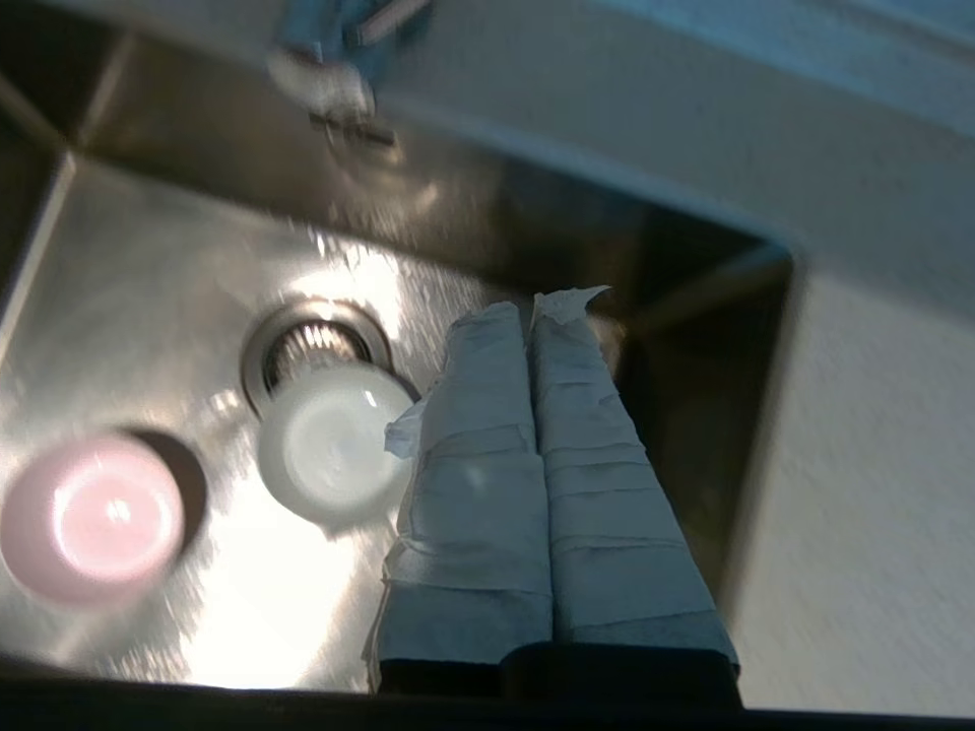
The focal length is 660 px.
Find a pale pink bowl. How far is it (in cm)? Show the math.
Position in the image: (92, 518)
Edge pixels: (54, 448), (128, 597)
Apparent size = √((128 − 54)² + (597 − 448)²) = 166 px
Real size ≈ 12.5 cm
Depth = focal length × real size ÷ apparent size = 660 × 12.5 ÷ 166 = 49.7 cm
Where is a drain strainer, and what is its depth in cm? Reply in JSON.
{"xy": [313, 344], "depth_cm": 52.1}
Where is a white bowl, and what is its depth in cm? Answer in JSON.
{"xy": [329, 444], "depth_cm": 51.2}
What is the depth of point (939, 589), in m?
0.33
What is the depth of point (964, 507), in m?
0.34
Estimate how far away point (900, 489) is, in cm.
33.5
